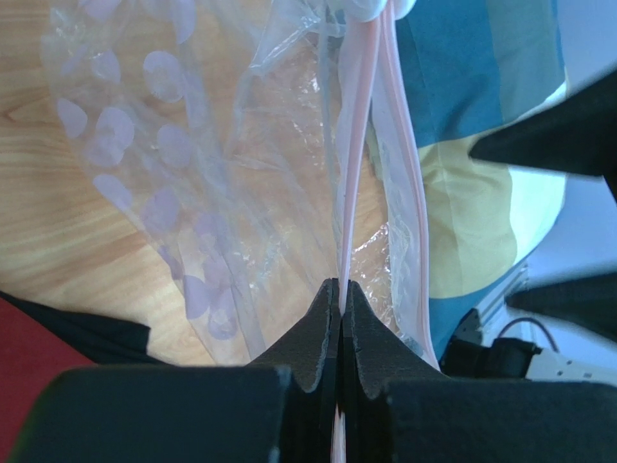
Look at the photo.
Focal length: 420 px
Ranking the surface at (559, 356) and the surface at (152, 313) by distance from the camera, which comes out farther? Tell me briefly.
The surface at (559, 356), it's more distant.
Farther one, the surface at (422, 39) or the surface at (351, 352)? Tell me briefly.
Farther: the surface at (422, 39)
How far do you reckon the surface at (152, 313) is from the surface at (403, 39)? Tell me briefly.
approx 333 millimeters
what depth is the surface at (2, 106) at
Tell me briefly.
It's about 288 millimeters away.
